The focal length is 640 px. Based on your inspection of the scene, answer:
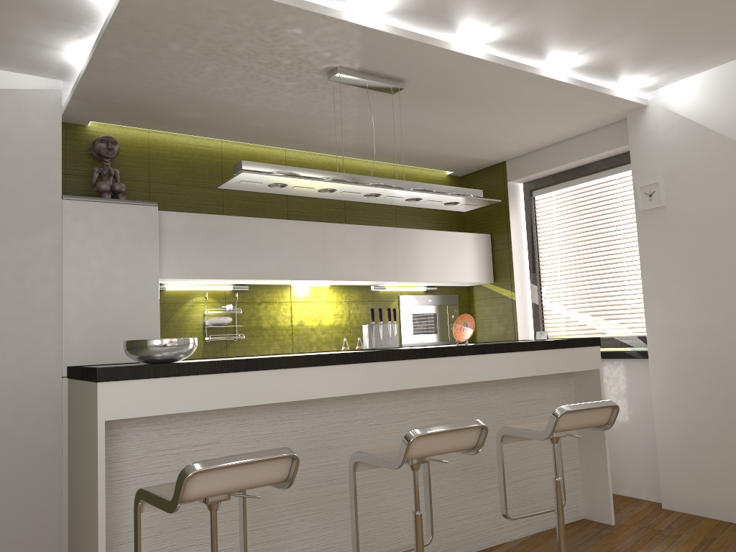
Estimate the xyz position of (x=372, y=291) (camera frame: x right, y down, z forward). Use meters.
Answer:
(0.04, 0.13, 5.27)

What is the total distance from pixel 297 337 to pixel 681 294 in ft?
8.78

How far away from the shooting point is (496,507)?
3.63m

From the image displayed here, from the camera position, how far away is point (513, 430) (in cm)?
302

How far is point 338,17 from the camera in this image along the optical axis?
2.94 m

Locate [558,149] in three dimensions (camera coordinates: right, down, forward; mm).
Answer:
(1508, -1001, 5057)

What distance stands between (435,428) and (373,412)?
0.90 m

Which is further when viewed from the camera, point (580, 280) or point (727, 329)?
point (580, 280)

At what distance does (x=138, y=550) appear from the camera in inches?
82.7

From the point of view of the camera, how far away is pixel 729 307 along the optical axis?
3.83 meters

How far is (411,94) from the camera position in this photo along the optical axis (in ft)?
12.8

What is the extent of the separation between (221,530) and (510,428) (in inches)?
54.9

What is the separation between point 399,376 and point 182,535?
3.88 ft

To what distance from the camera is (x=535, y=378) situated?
12.9 feet

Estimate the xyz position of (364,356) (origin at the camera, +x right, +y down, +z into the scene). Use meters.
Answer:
(-0.02, 0.38, 2.99)

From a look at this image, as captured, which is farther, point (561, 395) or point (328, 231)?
point (328, 231)

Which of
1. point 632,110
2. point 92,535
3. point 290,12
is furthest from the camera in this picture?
point 632,110

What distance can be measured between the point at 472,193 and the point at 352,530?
214 cm

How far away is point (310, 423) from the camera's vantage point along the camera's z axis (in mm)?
3032

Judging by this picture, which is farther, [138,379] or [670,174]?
[670,174]

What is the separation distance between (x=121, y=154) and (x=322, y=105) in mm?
1411

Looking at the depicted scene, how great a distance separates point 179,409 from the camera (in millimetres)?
2495

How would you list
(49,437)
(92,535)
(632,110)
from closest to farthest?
1. (92,535)
2. (49,437)
3. (632,110)
